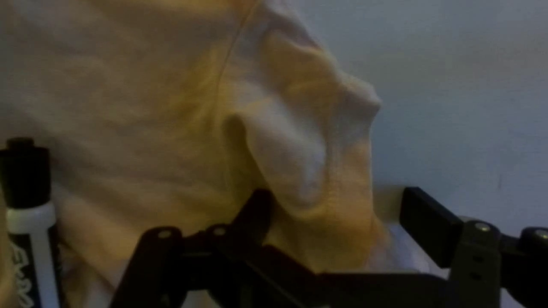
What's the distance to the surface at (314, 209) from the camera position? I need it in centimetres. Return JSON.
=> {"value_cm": 14.3}
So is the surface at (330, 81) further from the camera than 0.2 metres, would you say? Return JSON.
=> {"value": false}
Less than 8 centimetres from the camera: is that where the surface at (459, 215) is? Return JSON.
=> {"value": false}
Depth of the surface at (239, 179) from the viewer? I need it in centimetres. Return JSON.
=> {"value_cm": 15.5}
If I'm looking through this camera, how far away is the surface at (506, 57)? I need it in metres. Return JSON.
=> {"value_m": 0.140}
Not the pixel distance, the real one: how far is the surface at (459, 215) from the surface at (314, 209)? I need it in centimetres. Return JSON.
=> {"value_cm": 8.3}
